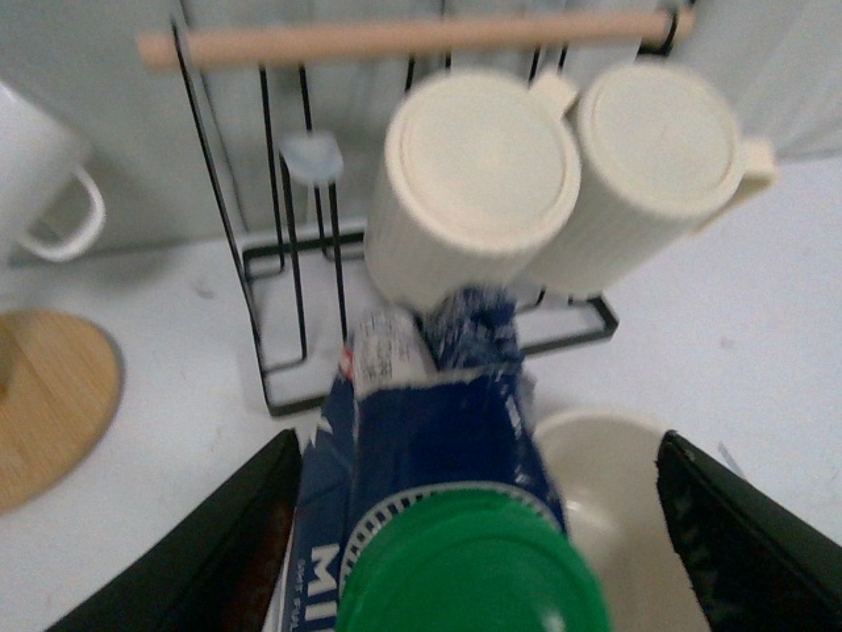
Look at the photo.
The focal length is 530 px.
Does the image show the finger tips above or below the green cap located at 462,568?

above

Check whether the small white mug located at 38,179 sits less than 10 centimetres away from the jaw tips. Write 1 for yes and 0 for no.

0

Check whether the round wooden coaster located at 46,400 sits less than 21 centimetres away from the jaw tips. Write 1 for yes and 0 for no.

0

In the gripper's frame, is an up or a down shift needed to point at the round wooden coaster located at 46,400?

down

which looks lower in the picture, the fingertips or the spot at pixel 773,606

the spot at pixel 773,606

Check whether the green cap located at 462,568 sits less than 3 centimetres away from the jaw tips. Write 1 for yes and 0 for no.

0

